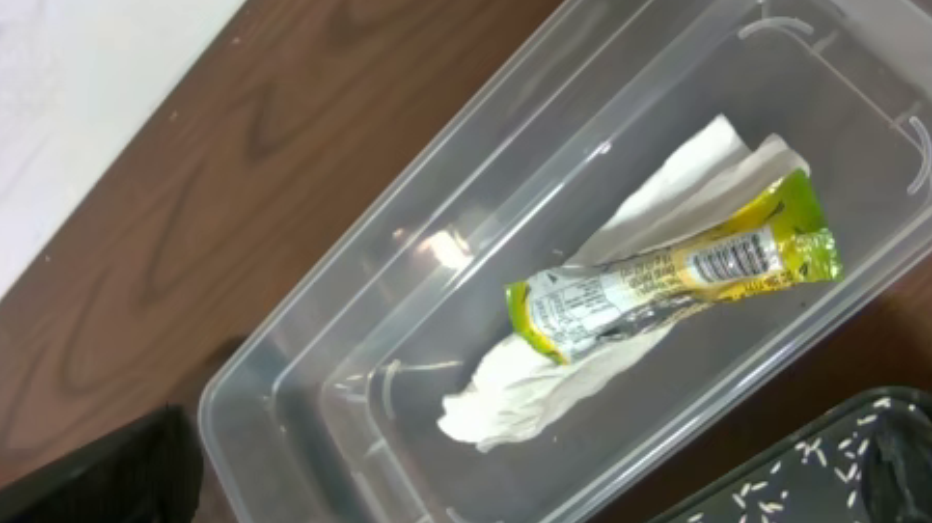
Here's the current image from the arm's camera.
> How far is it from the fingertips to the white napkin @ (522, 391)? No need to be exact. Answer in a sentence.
The Euclidean distance from the gripper fingertips to the white napkin @ (522, 391) is 9 inches.
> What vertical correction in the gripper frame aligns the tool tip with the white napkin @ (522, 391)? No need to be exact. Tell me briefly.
Move the gripper 5 inches down.
